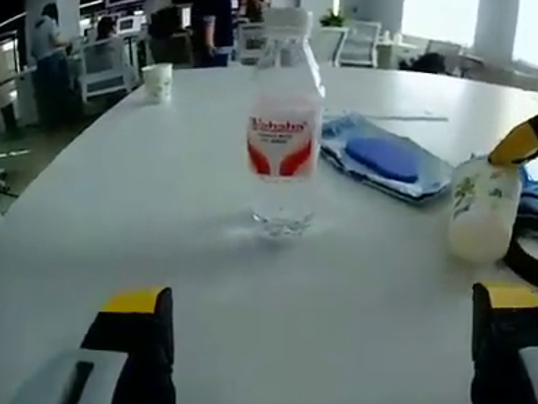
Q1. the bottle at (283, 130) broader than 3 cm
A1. Yes.

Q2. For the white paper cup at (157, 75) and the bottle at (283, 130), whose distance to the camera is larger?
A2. white paper cup

